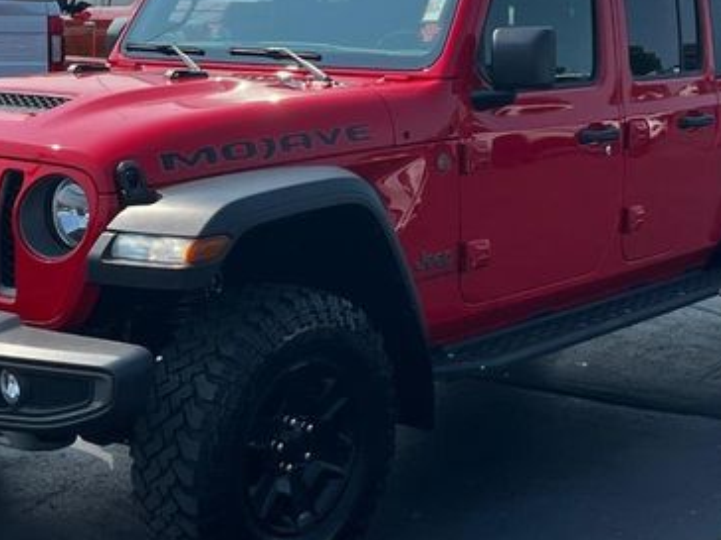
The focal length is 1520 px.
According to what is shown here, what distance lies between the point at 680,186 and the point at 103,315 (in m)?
2.77

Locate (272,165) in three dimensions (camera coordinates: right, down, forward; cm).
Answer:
(-25, -30, 437)

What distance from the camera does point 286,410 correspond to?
433 centimetres

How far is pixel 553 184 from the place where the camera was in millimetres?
5320

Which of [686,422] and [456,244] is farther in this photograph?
[686,422]

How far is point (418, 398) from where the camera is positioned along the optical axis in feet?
15.8

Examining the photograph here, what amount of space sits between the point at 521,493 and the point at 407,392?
30.0 inches

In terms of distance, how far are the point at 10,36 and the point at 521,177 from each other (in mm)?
6848

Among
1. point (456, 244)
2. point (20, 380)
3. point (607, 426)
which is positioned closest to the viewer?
point (20, 380)

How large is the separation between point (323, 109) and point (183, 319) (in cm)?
80

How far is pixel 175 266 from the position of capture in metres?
3.84

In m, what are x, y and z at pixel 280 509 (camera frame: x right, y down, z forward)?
(-0.23, 0.68, 4.34)

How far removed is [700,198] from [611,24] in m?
0.97

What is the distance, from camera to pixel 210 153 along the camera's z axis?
424 cm

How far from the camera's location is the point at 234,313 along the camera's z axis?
13.6ft

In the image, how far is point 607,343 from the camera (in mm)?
7463

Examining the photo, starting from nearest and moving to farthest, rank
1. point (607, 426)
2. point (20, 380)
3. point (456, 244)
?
point (20, 380)
point (456, 244)
point (607, 426)

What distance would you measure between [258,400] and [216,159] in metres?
0.69

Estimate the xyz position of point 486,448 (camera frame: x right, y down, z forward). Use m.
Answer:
(0.48, 0.68, 5.81)

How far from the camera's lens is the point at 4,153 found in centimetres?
418

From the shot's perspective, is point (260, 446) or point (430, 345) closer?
point (260, 446)

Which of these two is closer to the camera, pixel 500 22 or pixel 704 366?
pixel 500 22

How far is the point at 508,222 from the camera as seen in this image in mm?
5155
